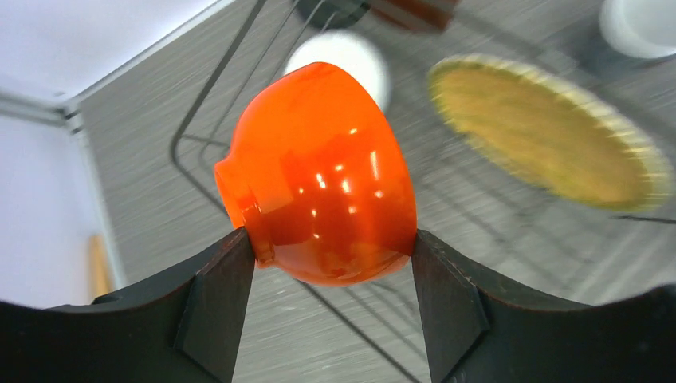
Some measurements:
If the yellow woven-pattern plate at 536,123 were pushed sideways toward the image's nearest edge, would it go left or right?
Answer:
Right.
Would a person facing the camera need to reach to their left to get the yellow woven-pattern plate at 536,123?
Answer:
Yes.
